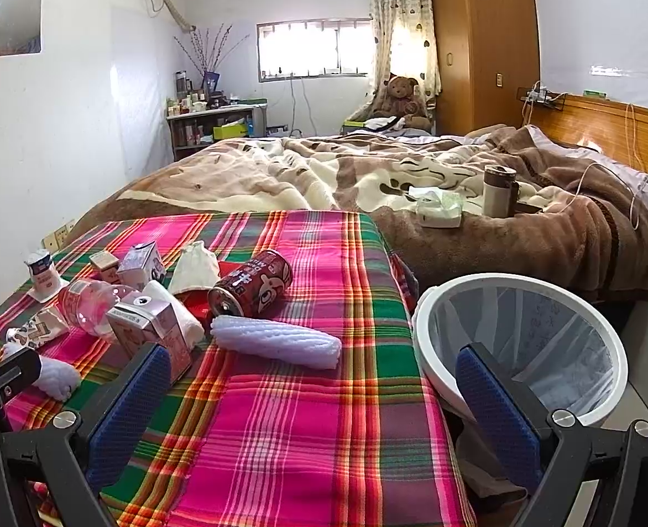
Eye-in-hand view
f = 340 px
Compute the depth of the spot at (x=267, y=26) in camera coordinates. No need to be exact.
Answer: In camera coordinates, the spot at (x=267, y=26) has a depth of 91 inches.
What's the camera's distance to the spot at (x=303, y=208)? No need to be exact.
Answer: In this image, the depth of the spot at (x=303, y=208) is roughly 30 inches.
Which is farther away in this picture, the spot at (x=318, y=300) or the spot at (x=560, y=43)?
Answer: When the spot at (x=318, y=300) and the spot at (x=560, y=43) are compared by camera distance, the farther is the spot at (x=560, y=43).
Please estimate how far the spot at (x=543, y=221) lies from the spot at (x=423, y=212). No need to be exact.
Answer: The real-world distance between the spot at (x=543, y=221) and the spot at (x=423, y=212) is approximately 12 inches.
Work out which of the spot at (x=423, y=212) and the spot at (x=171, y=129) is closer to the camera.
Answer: Depth-wise, of the spot at (x=423, y=212) and the spot at (x=171, y=129), the nearer is the spot at (x=423, y=212).
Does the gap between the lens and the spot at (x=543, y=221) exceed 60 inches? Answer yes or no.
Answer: no
